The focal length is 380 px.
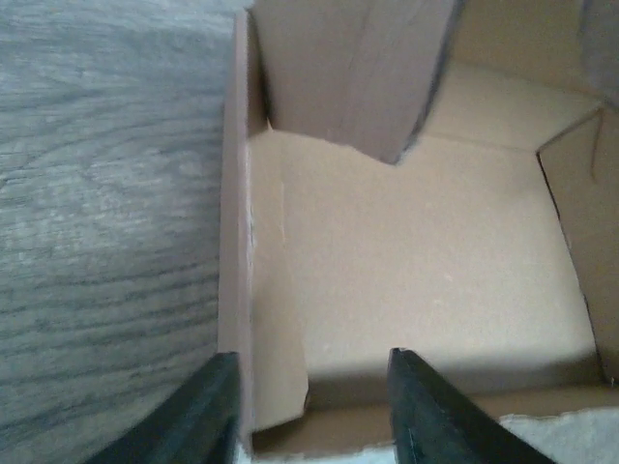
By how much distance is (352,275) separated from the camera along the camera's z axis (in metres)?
0.214

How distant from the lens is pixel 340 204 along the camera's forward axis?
0.228 meters

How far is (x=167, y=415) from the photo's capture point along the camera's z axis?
6.1 centimetres

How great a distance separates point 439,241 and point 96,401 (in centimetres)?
20.4

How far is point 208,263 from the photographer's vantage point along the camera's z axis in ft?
0.629

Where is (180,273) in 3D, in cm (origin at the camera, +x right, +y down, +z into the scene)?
(-6.5, 1.8, 18.5)

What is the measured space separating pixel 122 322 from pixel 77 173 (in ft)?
0.256

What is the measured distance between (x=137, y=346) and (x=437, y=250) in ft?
0.584

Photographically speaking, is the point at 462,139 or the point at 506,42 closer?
the point at 506,42

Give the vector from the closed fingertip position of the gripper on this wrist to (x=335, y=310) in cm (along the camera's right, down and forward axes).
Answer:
(1.1, 0.6, 10.8)

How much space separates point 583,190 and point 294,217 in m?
0.213

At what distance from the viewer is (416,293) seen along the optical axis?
0.225 metres

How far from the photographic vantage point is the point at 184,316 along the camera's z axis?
179 millimetres

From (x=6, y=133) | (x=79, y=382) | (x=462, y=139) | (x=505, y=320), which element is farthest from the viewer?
(x=462, y=139)

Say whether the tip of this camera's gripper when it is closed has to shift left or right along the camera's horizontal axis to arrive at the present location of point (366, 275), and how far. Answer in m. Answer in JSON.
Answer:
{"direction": "right", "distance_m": 0.030}

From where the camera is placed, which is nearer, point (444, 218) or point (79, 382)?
point (79, 382)

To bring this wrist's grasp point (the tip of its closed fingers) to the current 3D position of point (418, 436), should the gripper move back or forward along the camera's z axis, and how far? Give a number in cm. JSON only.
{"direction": "back", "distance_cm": 2.5}

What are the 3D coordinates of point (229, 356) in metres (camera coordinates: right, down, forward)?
(-0.019, 0.028, 0.087)

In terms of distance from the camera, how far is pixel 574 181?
0.902ft

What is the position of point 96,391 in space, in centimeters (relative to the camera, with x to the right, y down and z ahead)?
(-9.1, 6.5, 15.7)

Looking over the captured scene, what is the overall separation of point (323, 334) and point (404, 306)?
54 mm

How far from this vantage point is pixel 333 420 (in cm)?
16.7

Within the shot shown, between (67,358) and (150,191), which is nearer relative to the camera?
(67,358)

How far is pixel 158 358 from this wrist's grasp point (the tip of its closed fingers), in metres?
0.104

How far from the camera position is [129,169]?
19.5 centimetres

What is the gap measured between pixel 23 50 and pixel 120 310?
150mm

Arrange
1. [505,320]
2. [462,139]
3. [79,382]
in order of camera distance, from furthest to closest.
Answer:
[462,139]
[505,320]
[79,382]
